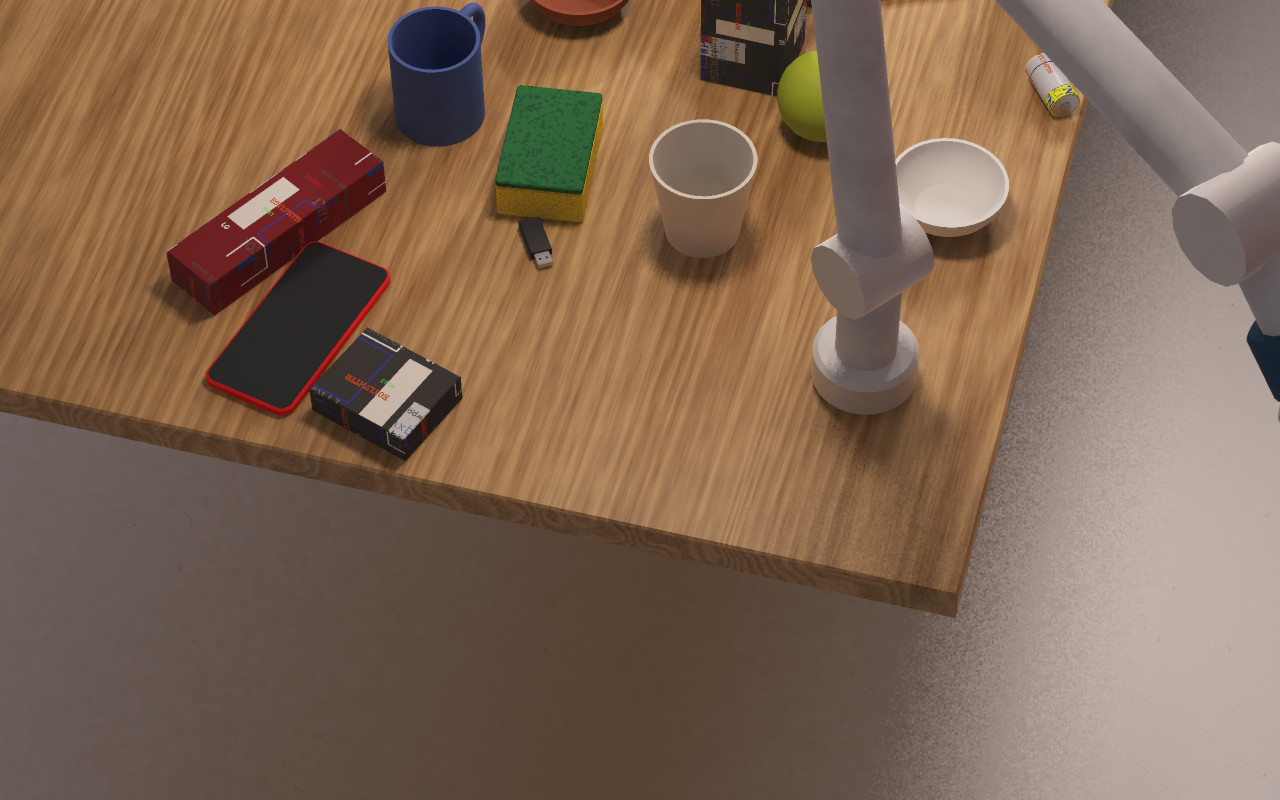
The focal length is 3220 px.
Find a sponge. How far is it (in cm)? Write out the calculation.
Location: (549, 153)
Edge pixels: (504, 144), (595, 163)
Size in pixels = sqrt((595 - 504)**2 + (163 - 144)**2) = 93 px
Real size ~ 7.5 cm
Depth = focal length * real size / size in pixels = 3220 * 7.5 / 93 = 259.7 cm
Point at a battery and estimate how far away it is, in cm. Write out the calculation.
Location: (1052, 86)
Edge pixels: (1034, 56), (1070, 113)
Size in pixels = sqrt((1070 - 1034)**2 + (113 - 56)**2) = 67 px
Real size ~ 5.7 cm
Depth = focal length * real size / size in pixels = 3220 * 5.7 / 67 = 273.9 cm
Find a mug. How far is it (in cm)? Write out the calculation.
Location: (438, 74)
Edge pixels: (391, 80), (481, 72)
Size in pixels = sqrt((481 - 391)**2 + (80 - 72)**2) = 90 px
Real size ~ 7.1 cm
Depth = focal length * real size / size in pixels = 3220 * 7.1 / 90 = 254.0 cm
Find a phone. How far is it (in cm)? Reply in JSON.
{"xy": [298, 328], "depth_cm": 246.7}
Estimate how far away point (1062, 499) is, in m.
3.140
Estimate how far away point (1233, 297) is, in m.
3.298
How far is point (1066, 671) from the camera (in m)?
3.015
